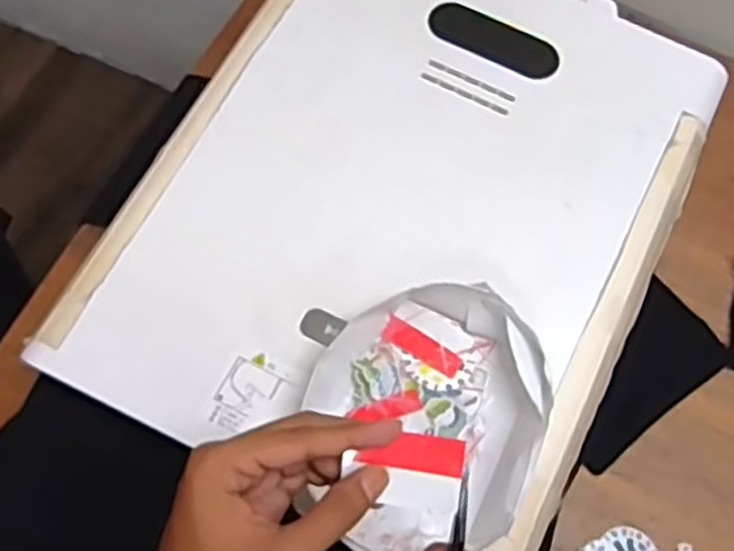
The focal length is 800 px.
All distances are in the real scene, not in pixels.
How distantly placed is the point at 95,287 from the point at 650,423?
1.699 ft

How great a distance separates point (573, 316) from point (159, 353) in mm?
317

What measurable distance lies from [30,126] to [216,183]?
4.458ft

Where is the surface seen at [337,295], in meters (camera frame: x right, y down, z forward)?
(-0.023, 0.016, 0.633)

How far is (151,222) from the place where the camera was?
65.5cm

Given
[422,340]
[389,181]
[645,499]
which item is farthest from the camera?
[645,499]

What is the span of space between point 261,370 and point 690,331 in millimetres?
446

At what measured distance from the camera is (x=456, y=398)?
23.20 inches

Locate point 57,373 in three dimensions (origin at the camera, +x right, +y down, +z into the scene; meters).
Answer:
(-0.227, 0.072, 0.614)

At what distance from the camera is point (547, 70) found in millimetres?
698

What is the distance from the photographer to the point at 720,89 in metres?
0.699

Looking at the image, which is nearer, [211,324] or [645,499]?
[211,324]

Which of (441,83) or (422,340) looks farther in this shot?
(441,83)

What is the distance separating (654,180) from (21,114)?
157.2cm

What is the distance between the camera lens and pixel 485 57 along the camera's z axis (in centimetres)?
70.5

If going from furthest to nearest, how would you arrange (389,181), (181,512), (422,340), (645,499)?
(645,499)
(389,181)
(422,340)
(181,512)

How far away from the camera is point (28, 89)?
1855mm

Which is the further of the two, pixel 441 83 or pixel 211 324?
pixel 441 83

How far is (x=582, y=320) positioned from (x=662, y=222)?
0.384 ft

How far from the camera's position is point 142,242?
649 millimetres

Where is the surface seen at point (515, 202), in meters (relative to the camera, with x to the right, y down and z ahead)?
(0.122, -0.060, 0.650)

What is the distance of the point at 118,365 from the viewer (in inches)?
24.09

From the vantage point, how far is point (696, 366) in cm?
77.6
